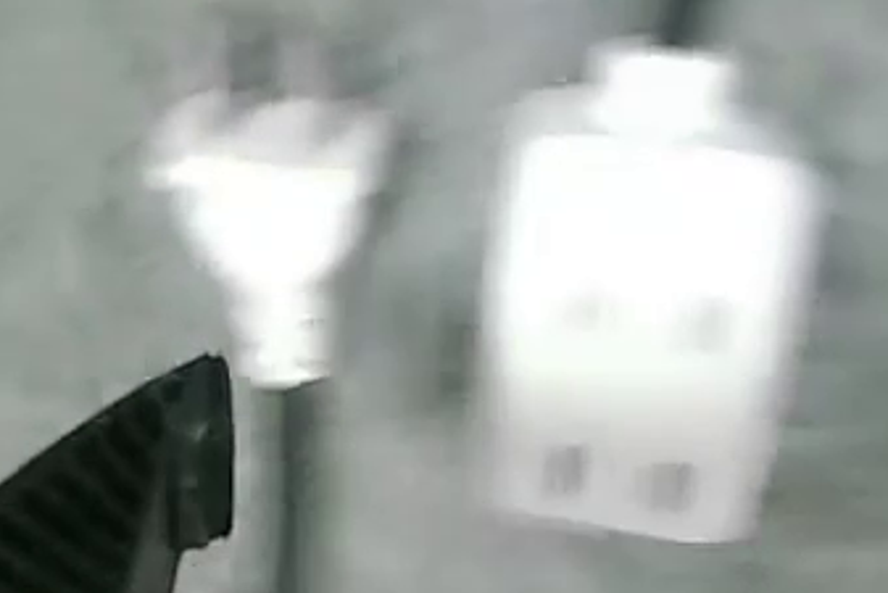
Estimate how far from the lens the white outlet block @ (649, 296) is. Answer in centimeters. About 14 centimeters.
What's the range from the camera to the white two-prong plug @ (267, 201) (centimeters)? About 15 centimeters.
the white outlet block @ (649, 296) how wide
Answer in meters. About 0.04 meters.
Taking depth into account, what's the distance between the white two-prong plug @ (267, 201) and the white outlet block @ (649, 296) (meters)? About 0.05 meters.
